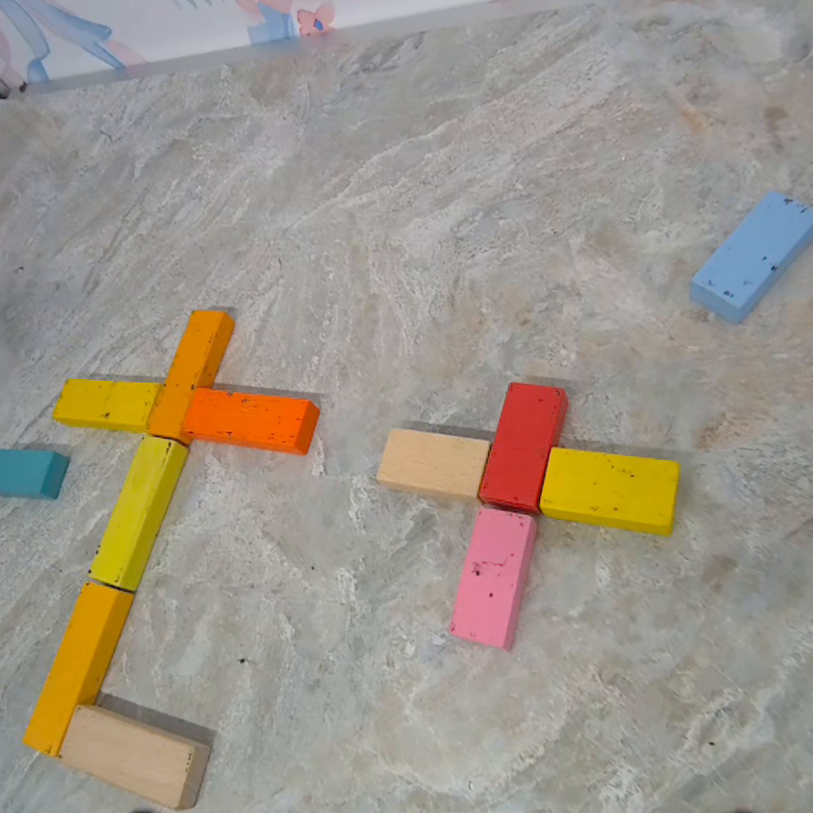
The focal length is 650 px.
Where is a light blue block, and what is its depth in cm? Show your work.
Pixel: (754, 254)
Edges: (709, 309), (799, 202)
Size in the image = √((799 - 709)² + (309 - 202)²) = 140 px
True size ≈ 6.7 cm
Distance = focal length · true size / size in the image = 650 · 6.7 / 140 = 31.1 cm
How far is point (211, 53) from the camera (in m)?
0.58
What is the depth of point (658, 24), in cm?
41.5
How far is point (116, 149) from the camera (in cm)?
56.9
